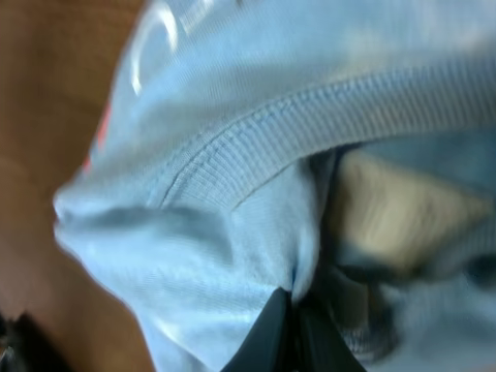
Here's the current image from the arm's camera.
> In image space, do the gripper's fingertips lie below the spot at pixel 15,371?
no
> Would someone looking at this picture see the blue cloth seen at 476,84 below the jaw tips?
no
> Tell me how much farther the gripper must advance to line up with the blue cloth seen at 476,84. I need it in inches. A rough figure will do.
1
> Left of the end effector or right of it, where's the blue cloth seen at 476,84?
right
